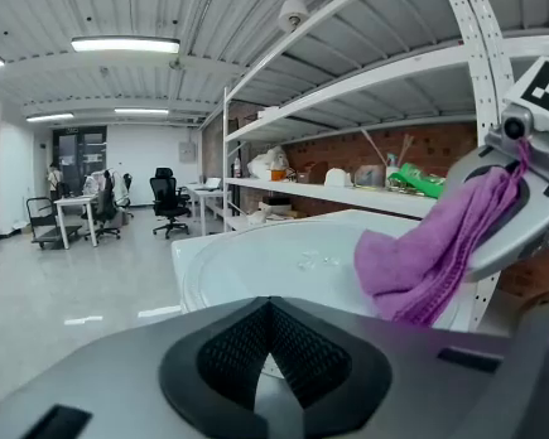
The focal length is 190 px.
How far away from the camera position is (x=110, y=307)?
4.350 feet

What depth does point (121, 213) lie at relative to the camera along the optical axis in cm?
332.8

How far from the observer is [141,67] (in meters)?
2.19

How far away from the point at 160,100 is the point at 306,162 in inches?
164.67

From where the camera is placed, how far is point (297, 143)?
185.1 cm

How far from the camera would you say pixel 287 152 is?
200.4 cm

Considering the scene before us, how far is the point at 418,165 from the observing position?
96.2cm

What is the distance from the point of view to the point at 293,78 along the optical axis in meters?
1.30

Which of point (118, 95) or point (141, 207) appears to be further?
point (141, 207)

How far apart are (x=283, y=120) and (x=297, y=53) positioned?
461mm

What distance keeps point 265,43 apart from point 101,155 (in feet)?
17.61

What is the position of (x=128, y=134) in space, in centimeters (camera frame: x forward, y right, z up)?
(418.4, -408.7, 233.9)

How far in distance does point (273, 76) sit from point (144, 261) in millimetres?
2573

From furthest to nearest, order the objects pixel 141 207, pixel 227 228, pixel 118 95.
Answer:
1. pixel 141 207
2. pixel 118 95
3. pixel 227 228

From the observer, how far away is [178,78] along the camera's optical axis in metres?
2.82

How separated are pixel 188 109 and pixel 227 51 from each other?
2.40 meters

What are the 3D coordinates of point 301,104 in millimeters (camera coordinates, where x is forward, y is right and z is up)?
(816, 131, 552)

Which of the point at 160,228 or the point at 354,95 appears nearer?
the point at 354,95

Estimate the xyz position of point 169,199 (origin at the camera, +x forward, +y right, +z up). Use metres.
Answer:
(3.217, -1.930, 0.345)

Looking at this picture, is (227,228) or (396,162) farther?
(227,228)

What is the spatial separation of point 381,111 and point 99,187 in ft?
13.68

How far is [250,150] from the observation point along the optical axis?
9.128 feet

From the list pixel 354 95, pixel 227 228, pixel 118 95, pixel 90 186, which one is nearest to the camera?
pixel 354 95
